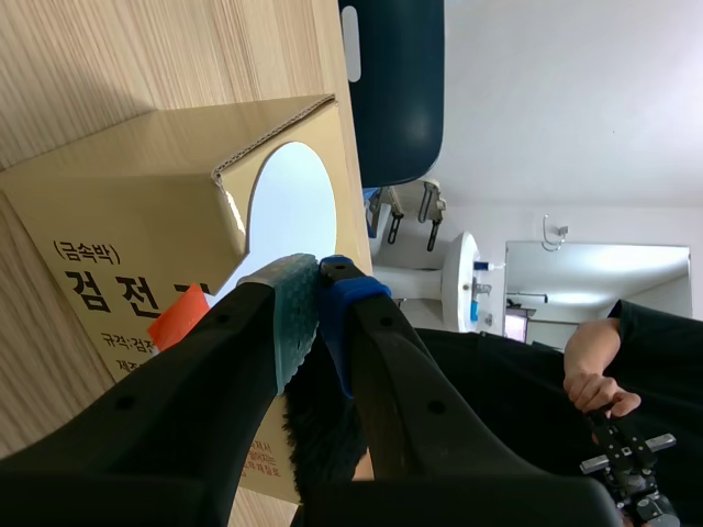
### Tell me: point (79, 177) or point (661, 317), which is nearer the camera?
[A] point (79, 177) [B] point (661, 317)
A

### Tell me: point (379, 205) or the white disc located at (291, 203), which is nearer the camera?
[A] point (379, 205) [B] the white disc located at (291, 203)
B

### Tell me: point (542, 99) or point (665, 209), which is nearer the camera?
[A] point (542, 99) [B] point (665, 209)
A

### Tell me: point (310, 312) or point (523, 233), which is nearer the camera?
[A] point (310, 312) [B] point (523, 233)
A

### Estimate the real-world distance between the white disc located at (291, 203) and point (523, 233).
[A] 86 inches [B] 60 inches [C] 125 inches
A

